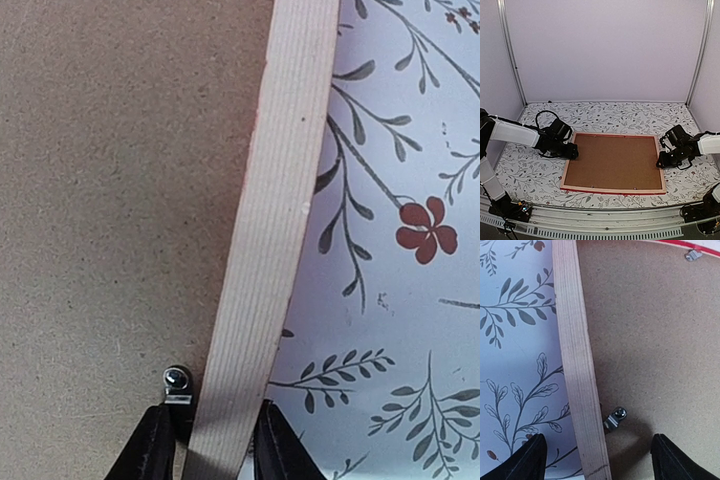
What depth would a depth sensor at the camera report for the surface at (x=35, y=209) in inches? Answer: 3.8
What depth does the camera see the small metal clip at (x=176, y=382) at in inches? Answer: 3.7
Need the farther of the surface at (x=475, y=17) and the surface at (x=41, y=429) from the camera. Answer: surface at (x=41, y=429)
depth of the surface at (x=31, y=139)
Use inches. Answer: 3.7
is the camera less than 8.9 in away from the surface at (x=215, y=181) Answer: yep
